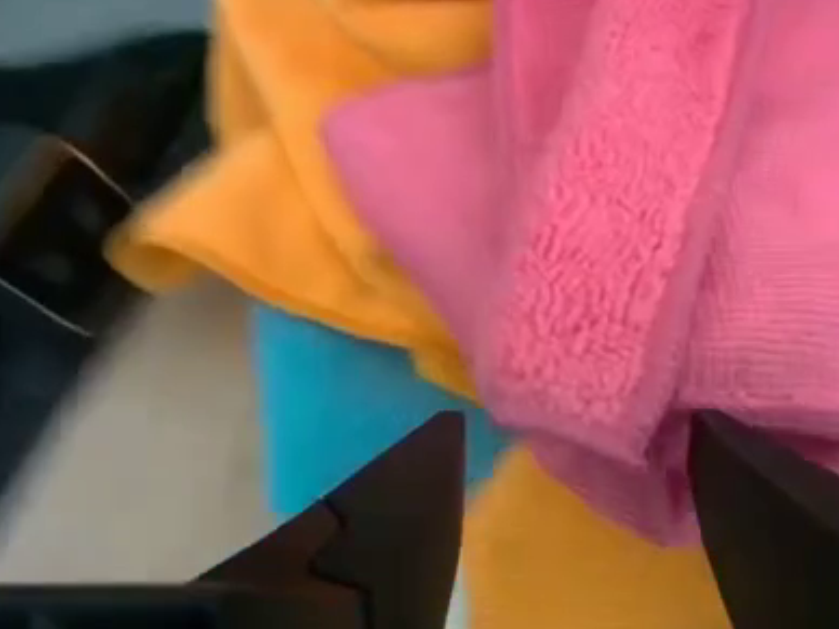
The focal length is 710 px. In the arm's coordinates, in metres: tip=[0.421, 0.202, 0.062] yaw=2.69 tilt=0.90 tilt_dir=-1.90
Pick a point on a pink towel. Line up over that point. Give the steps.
Pink towel: pixel (673, 284)
Going straight down, the gripper lands at: (589, 442)
Offset right in the picture: about 0.016 m
Offset up in the picture: about 0.024 m
Picture right, in the arm's axes = (cos(yaw), sin(yaw)) = (cos(2.69), sin(2.69)) = (-0.900, 0.436)
Picture up, in the arm's axes = (-sin(yaw), cos(yaw)) = (-0.436, -0.900)
Move = offset right * picture right + offset up * picture up = 0.016 * (-0.900, 0.436) + 0.024 * (-0.436, -0.900) = (-0.025, -0.015) m
New position = tip + move = (0.421, 0.202) + (-0.025, -0.015) = (0.396, 0.187) m
Distance to move = sqrt((-0.025)^2 + (-0.015)^2) = 0.029 m
Lined up before the move (within 0.02 m)? 0.029 >= 0.02, so no
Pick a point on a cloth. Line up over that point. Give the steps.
Cloth: pixel (351, 1)
Going straight down, the gripper lands at: (589, 442)
Offset right in the picture: about -0.062 m
Offset up in the picture: about 0.143 m
Picture right, in the arm's axes = (cos(yaw), sin(yaw)) = (cos(2.69), sin(2.69)) = (-0.900, 0.436)
Picture up, in the arm's axes = (-sin(yaw), cos(yaw)) = (-0.436, -0.900)
Move = offset right * picture right + offset up * picture up = -0.062 * (-0.900, 0.436) + 0.143 * (-0.436, -0.900) = (-0.007, -0.156) m
New position = tip + move = (0.421, 0.202) + (-0.007, -0.156) = (0.414, 0.046) m
Distance to move = sqrt((-0.007)^2 + (-0.156)^2) = 0.156 m
Lined up before the move (within 0.02 m)? 0.156 >= 0.02, so no
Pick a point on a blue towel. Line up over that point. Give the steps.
Blue towel: pixel (347, 398)
Going straight down, the gripper lands at: (589, 442)
Offset right in the picture: about -0.062 m
Offset up in the picture: about 0.033 m
Picture right, in the arm's axes = (cos(yaw), sin(yaw)) = (cos(2.69), sin(2.69)) = (-0.900, 0.436)
Picture up, in the arm's axes = (-sin(yaw), cos(yaw)) = (-0.436, -0.900)
Move = offset right * picture right + offset up * picture up = -0.062 * (-0.900, 0.436) + 0.033 * (-0.436, -0.900) = (0.041, -0.057) m
New position = tip + move = (0.421, 0.202) + (0.041, -0.057) = (0.462, 0.145) m
Distance to move = sqrt(0.041^2 + (-0.057)^2) = 0.070 m
Lined up before the move (within 0.02 m)? 0.070 >= 0.02, so no
